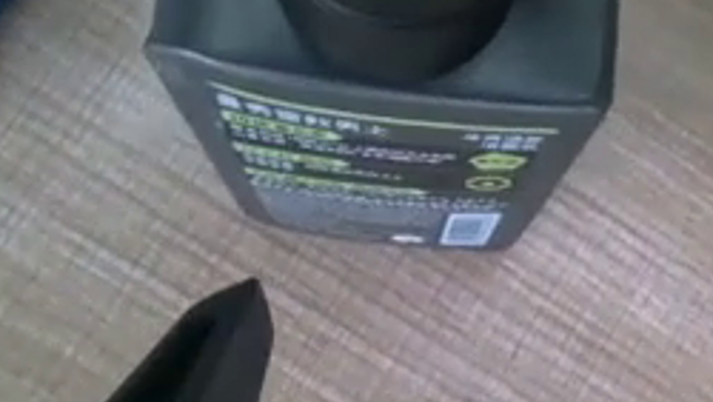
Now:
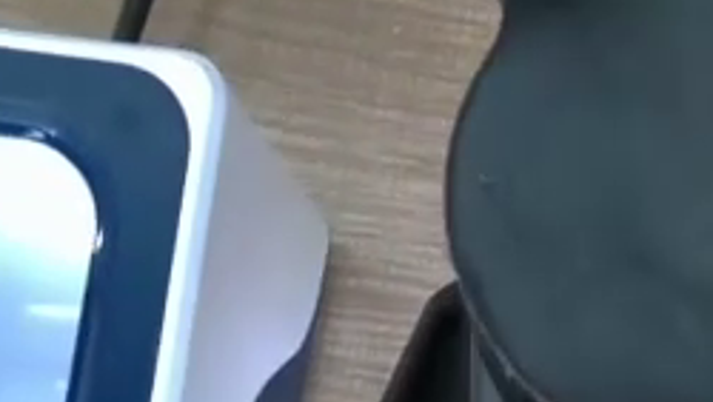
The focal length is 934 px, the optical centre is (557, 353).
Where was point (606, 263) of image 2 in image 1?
out of view
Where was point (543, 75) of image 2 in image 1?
out of view
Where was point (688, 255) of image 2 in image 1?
out of view
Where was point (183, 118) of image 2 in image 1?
out of view
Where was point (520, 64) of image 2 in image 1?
out of view
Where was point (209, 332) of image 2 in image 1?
out of view
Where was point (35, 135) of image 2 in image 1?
out of view
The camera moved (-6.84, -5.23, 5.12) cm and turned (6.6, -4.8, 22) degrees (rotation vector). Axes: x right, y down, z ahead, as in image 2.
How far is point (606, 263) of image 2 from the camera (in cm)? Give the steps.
In image 1: out of view, so can't triangulate
Estimated depth ≈ 6.0 cm
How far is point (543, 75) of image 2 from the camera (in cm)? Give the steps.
In image 1: out of view, so can't triangulate
Estimated depth ≈ 6.3 cm
